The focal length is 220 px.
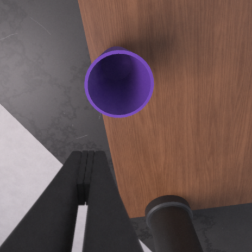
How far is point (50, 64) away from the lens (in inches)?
11.38

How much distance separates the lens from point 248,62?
30.7 cm

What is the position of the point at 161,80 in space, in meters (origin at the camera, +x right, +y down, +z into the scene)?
(0.050, -0.064, 0.310)

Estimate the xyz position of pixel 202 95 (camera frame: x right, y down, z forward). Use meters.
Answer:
(0.112, -0.045, 0.325)

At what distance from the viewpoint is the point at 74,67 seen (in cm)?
29.3

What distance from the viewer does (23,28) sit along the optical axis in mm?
266

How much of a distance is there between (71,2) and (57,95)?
12.1 centimetres

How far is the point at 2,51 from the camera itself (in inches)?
10.88

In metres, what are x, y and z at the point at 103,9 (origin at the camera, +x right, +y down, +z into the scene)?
(-0.027, -0.142, 0.263)

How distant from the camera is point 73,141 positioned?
1.140ft

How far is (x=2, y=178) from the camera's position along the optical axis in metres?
1.52

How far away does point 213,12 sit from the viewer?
275 mm

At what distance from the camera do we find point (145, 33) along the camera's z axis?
280mm
